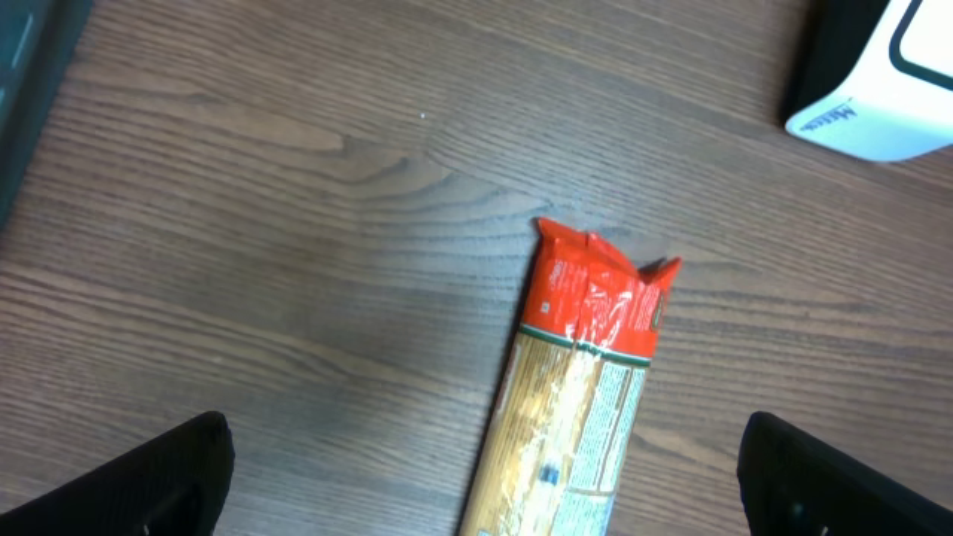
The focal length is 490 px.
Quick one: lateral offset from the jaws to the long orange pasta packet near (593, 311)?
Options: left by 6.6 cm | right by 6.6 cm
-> right by 6.6 cm
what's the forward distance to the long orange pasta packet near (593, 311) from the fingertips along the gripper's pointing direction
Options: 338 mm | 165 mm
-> 165 mm
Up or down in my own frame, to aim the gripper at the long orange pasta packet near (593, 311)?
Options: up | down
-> down
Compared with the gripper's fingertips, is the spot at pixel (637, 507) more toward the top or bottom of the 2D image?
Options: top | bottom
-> bottom
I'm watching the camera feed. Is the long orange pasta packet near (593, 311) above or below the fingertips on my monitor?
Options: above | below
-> above
